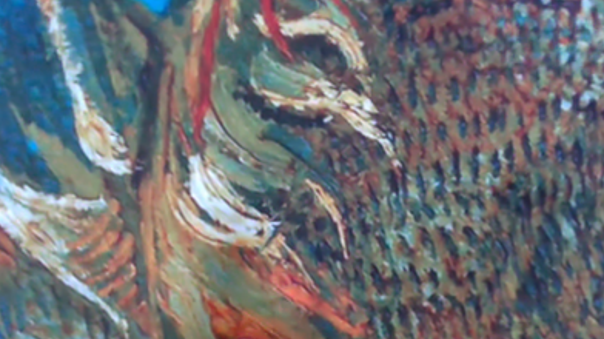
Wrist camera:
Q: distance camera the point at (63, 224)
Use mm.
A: about 278 millimeters
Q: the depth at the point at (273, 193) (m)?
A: about 0.278 meters
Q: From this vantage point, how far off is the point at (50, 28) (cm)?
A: about 27.0 centimeters
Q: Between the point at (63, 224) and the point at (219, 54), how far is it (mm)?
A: about 91 millimeters
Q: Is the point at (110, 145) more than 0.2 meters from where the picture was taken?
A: yep
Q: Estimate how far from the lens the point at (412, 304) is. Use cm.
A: about 28.5 centimeters
